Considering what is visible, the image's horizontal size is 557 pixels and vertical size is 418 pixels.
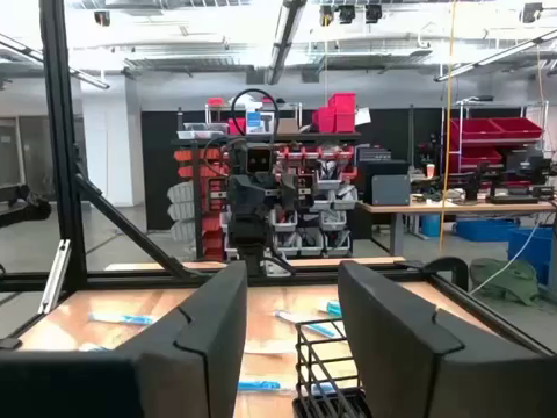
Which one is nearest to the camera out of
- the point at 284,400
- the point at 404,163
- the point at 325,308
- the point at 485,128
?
the point at 284,400

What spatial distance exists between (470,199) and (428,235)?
6.158 ft

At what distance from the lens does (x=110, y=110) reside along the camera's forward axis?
534.8cm

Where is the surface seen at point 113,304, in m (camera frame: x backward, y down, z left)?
(-0.668, 0.175, 0.303)

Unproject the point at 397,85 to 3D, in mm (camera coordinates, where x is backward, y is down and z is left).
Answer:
(-5198, -1677, -1603)

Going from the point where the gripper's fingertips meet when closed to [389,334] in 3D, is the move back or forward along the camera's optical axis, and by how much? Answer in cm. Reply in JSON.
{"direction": "back", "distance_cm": 3.4}

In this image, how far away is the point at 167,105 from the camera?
5.409 metres

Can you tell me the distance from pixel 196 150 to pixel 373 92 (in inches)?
132.53

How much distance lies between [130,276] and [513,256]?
327.7 centimetres

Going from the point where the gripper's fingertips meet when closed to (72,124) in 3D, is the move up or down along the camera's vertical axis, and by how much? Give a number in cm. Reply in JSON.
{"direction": "up", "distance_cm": 18.3}

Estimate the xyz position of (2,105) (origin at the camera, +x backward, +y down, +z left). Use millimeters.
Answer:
(-4782, -1393, 3693)

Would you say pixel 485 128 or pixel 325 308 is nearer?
pixel 325 308

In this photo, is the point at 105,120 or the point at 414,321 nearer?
the point at 414,321

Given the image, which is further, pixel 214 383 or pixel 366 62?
pixel 366 62

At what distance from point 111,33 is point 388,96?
3.606m

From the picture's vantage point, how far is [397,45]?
4888mm

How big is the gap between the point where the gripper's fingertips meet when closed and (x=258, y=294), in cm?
63.3

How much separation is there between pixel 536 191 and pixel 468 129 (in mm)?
2192

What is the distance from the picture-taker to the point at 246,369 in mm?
469

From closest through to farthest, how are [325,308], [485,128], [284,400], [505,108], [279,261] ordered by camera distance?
[284,400], [325,308], [279,261], [485,128], [505,108]

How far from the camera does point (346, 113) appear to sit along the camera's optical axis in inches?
90.87

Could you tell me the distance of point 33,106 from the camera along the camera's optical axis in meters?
4.828

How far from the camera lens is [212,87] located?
5396 mm

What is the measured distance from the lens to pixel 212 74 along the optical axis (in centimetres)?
539.8

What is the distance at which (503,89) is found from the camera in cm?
516.5

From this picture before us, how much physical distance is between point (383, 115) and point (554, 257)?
9.278 feet

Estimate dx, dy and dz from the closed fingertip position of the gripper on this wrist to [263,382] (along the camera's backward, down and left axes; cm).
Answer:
(-32.8, 18.4, 2.1)
